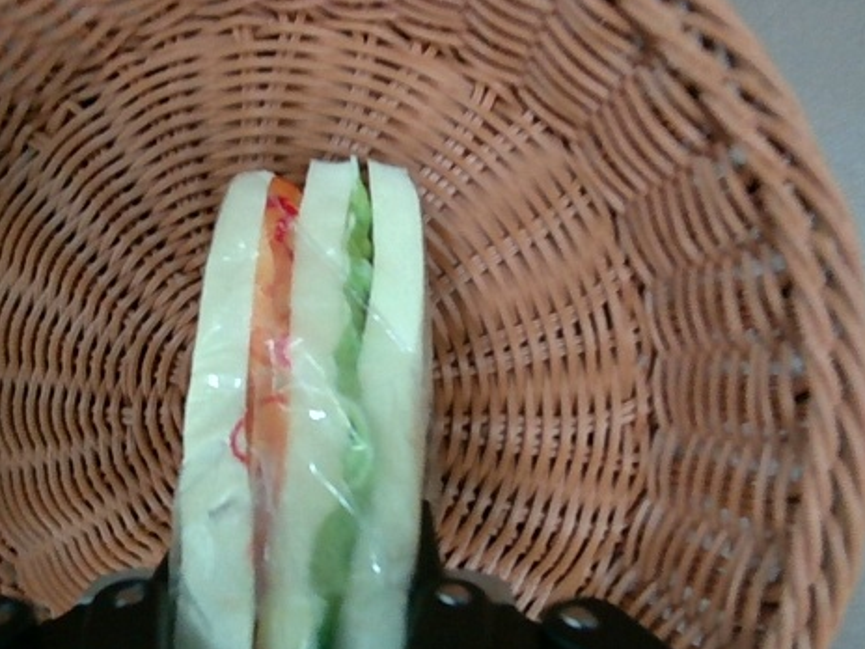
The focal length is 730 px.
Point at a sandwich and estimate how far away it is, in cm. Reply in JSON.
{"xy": [304, 422], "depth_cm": 13.0}
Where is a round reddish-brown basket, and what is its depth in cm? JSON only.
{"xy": [27, 86], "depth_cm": 21.1}
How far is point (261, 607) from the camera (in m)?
0.119
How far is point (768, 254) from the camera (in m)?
0.154
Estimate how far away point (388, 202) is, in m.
0.156
